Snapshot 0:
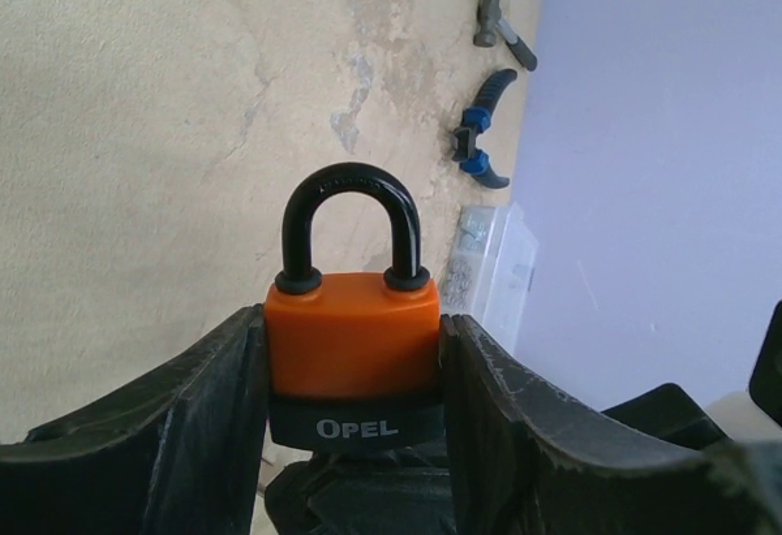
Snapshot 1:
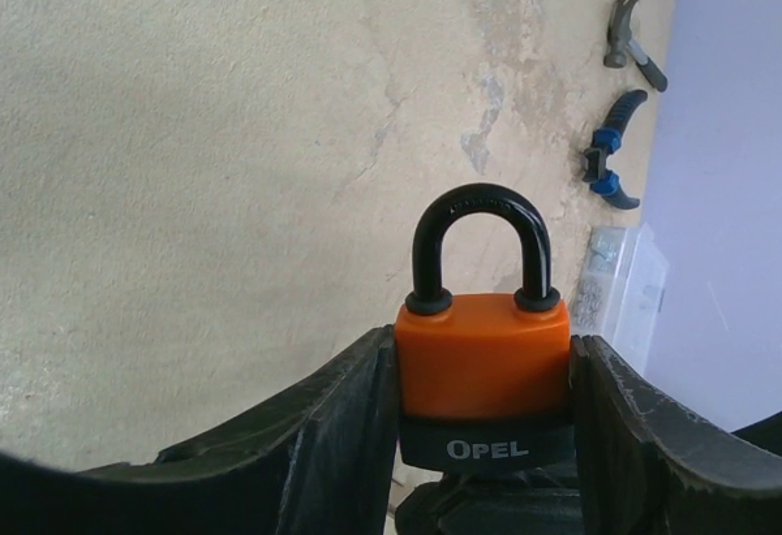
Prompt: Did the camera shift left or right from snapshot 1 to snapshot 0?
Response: right

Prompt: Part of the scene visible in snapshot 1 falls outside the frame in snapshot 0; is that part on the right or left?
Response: left

